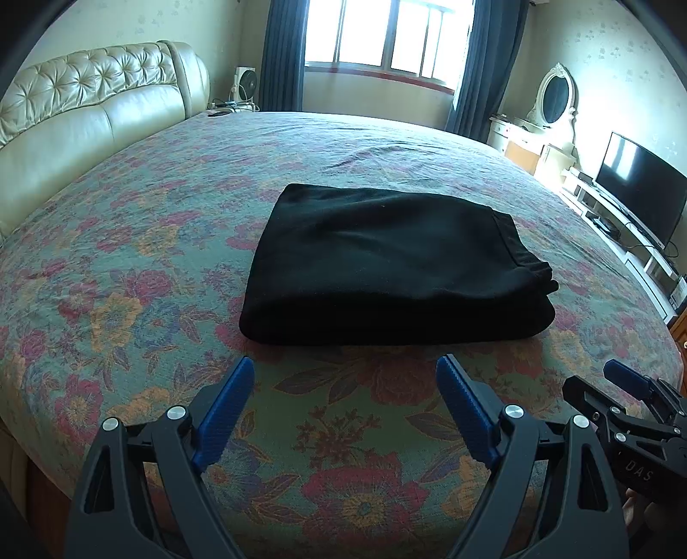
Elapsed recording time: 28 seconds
### How far do you reckon the spot at x=469, y=93 is from the bed @ x=128, y=257, in centimetres? Digits only.
338.7

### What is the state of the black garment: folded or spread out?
Folded

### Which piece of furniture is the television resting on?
A white television stand

### Can you tell how far the spot at x=469, y=93 is from the camera, in centimetres? Digits only.
217.2

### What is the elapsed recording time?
28 seconds

### How far into the scene is the bed @ x=128, y=257, counting from the camera, in centimetres? Digits only.
25.8

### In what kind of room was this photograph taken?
The photograph was taken in a bedroom.

